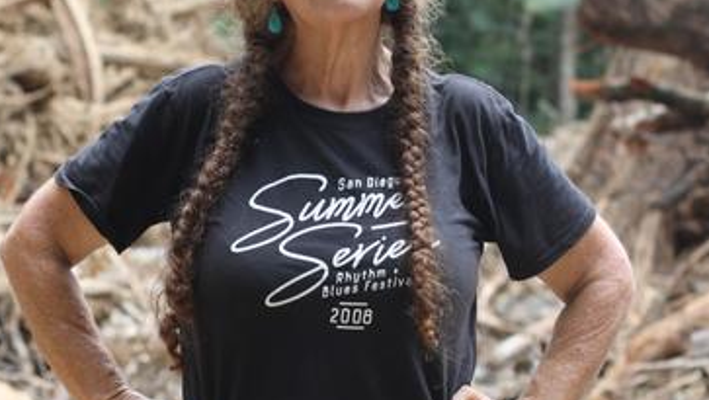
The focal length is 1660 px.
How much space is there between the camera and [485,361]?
7.20 m

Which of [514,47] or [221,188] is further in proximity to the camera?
[514,47]

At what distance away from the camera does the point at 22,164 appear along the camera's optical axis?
28.6 ft

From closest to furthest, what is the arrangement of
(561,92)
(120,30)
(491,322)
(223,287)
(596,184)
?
(223,287), (491,322), (596,184), (120,30), (561,92)

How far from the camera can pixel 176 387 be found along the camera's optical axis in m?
6.04

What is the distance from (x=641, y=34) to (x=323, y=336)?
494cm

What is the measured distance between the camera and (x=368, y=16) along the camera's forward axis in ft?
9.00

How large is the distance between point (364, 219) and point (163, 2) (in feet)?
32.6

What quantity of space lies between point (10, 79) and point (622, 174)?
352cm

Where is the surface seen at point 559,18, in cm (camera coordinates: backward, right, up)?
(-2409, 296, 263)

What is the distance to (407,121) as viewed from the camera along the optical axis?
2.67 meters

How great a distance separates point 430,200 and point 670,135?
6104 millimetres

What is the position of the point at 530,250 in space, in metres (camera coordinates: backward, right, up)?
(-2.80, 0.29, -0.09)

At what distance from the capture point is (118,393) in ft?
9.49

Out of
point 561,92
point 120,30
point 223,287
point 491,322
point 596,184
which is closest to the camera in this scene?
point 223,287

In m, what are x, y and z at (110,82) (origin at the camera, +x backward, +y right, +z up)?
(-10.28, -1.53, 0.73)

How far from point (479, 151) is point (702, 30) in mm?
4545

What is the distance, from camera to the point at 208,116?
2756mm

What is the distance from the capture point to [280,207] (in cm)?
262

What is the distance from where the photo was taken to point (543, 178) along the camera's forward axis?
2.78 metres

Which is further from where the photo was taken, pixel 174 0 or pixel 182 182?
pixel 174 0

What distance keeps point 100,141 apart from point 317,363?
1.79ft
